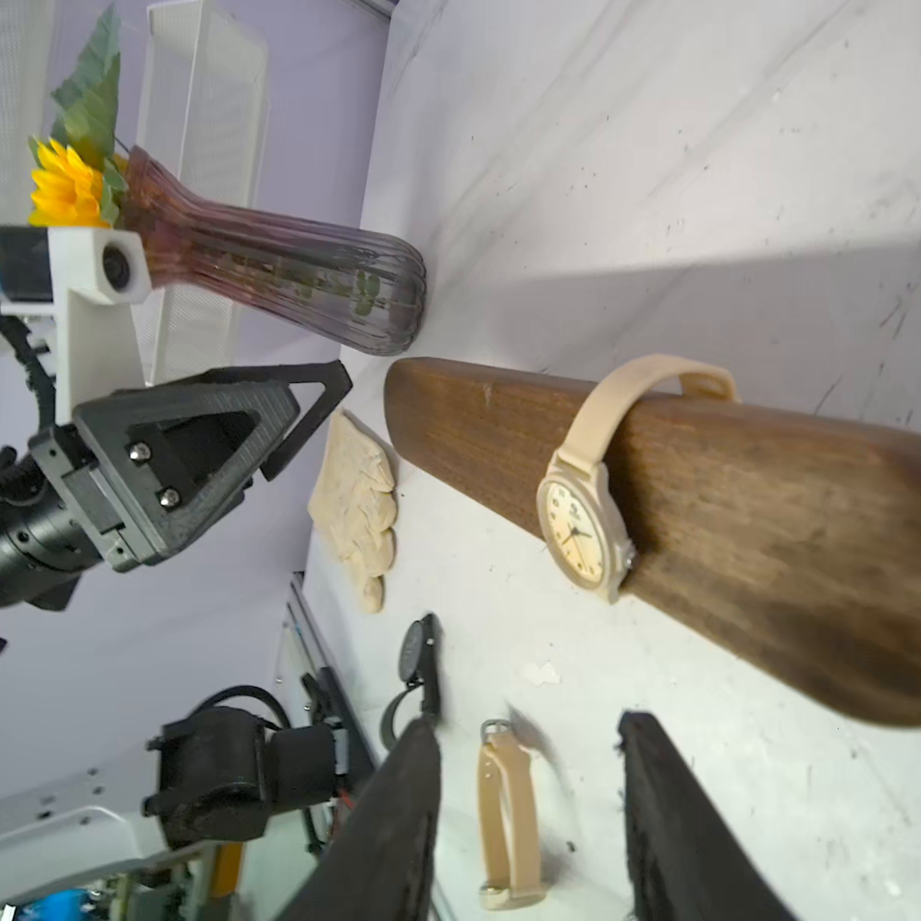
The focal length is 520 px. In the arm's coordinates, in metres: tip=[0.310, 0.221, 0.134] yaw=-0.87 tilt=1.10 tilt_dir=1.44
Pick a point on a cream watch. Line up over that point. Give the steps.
Cream watch: at (593, 551)
Going straight down, the gripper lands at: (828, 682)
Error right in the image ≈ -0.014 m
Error up in the image ≈ 0.035 m
Image right, in the arm's axes = (cos(yaw), sin(yaw)) = (cos(-0.87), sin(-0.87)) = (0.645, -0.764)
Image up, in the arm's axes = (-sin(yaw), cos(yaw)) = (0.764, 0.645)
Move = error right × image right + error up × image up = -0.014 × (0.645, -0.764) + 0.035 × (0.764, 0.645) = (0.018, 0.033) m
New position = tip + move = (0.310, 0.221) + (0.018, 0.033) = (0.328, 0.254) m
Length of the move = √(0.018² + 0.033²) = 0.038 m
Already lined up (within 0.02 m)? 0.038 ≥ 0.02, so no
